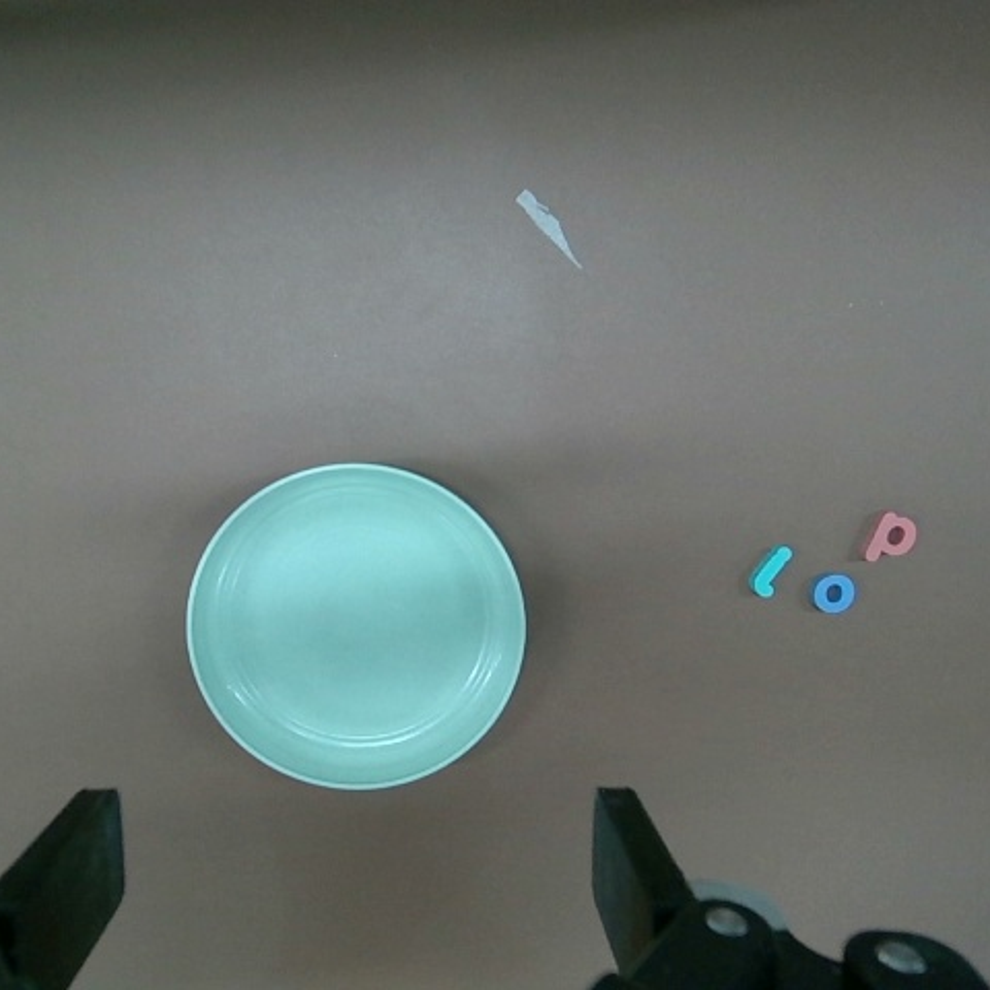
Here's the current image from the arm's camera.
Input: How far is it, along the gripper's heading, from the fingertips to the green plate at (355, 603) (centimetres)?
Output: 32.1
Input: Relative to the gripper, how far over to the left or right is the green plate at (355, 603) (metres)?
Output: 0.023 to the left
